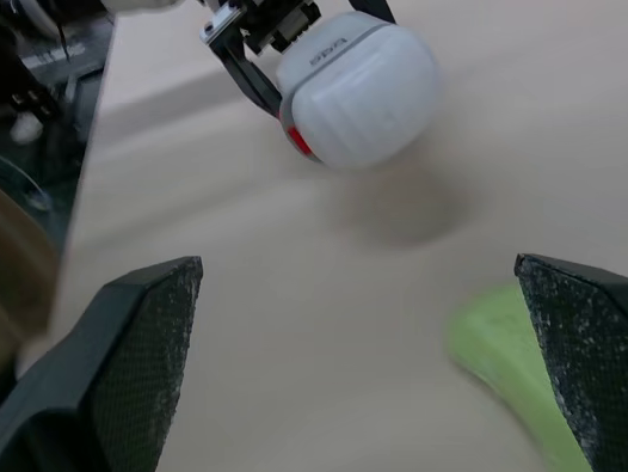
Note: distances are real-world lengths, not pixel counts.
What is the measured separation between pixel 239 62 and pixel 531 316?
0.701 feet

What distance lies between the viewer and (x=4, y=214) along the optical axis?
0.90 meters

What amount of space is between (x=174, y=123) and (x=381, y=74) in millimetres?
233

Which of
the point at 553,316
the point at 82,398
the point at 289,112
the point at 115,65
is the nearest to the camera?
the point at 82,398

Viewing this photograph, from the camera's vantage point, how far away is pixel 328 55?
0.646 ft

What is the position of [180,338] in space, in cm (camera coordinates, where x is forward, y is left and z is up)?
(8.9, 2.6, -2.0)

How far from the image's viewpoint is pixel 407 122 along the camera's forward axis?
0.589ft

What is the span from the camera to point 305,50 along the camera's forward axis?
0.21 m

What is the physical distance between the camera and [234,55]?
25.9 cm

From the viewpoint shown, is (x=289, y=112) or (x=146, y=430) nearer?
(x=146, y=430)

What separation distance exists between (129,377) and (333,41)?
0.18 meters

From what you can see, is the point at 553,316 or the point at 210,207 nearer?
the point at 553,316

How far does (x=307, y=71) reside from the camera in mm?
199

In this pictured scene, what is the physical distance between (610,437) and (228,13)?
0.26 metres

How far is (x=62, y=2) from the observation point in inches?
12.66

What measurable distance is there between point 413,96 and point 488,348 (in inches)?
3.77

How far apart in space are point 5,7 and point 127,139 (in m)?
0.12

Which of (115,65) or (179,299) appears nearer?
(179,299)

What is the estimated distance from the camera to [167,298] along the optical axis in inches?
3.19

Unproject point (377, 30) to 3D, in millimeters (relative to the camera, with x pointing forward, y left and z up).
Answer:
(186, -26, 83)

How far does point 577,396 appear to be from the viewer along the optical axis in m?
0.08

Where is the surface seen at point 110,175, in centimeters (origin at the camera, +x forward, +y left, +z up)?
(33.1, 14.6, 4.4)

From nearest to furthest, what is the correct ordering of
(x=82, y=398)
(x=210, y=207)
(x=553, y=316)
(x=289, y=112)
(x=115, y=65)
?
(x=82, y=398) < (x=553, y=316) < (x=289, y=112) < (x=210, y=207) < (x=115, y=65)
